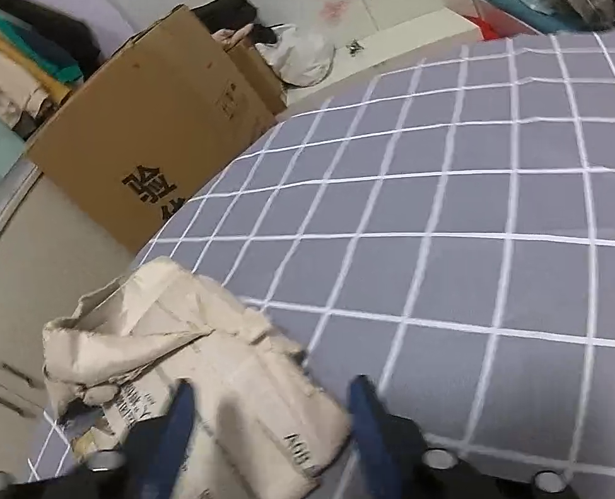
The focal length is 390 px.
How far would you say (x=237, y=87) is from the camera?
889mm

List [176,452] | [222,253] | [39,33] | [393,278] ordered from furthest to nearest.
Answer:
[39,33] > [222,253] > [393,278] > [176,452]

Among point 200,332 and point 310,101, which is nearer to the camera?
point 200,332

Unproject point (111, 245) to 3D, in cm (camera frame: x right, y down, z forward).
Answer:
(-52.4, -2.0, 95.3)

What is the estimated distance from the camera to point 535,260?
12.1cm

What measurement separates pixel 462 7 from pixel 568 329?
1.430 metres

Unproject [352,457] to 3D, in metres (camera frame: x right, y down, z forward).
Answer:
(0.016, 0.065, 0.110)

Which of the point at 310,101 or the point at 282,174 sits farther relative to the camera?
the point at 310,101

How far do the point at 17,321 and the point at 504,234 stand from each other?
2.799ft

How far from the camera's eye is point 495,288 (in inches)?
4.84

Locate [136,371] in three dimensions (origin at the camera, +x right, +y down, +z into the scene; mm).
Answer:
(-73, 51, 148)

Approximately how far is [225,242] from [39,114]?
1017 mm

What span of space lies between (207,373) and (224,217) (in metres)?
0.119

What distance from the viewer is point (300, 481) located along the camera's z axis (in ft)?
0.357

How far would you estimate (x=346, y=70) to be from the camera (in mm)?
1078

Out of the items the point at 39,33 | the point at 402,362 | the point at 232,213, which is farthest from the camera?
the point at 39,33

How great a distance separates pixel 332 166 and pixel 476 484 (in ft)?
0.595

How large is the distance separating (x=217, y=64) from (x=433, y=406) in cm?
91.2

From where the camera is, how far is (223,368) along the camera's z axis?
140 mm

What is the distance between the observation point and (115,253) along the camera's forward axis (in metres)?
0.962

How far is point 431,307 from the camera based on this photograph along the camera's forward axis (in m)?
0.131

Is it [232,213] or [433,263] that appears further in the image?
[232,213]

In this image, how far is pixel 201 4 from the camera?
1113mm
